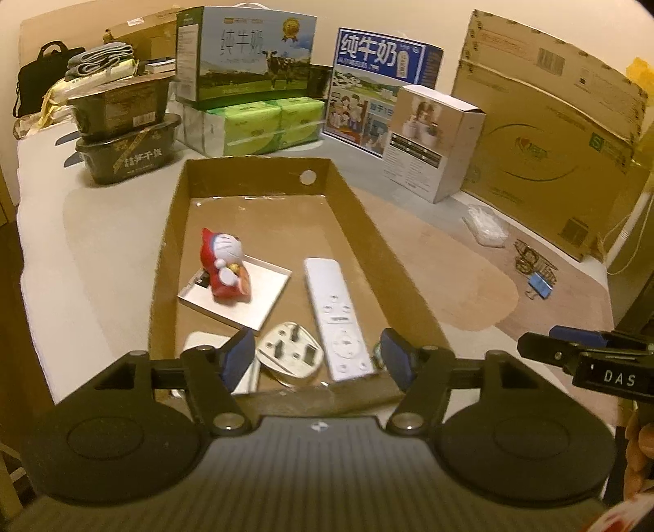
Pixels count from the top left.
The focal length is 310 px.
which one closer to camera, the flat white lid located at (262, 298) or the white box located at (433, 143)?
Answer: flat white lid
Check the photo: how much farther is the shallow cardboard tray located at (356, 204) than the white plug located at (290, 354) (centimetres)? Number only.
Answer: 12.8
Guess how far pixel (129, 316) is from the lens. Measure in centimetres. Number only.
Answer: 25.7
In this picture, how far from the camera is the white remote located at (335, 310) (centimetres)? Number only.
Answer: 28.1
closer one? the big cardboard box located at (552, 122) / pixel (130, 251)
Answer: pixel (130, 251)
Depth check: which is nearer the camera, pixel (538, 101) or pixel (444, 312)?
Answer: pixel (444, 312)
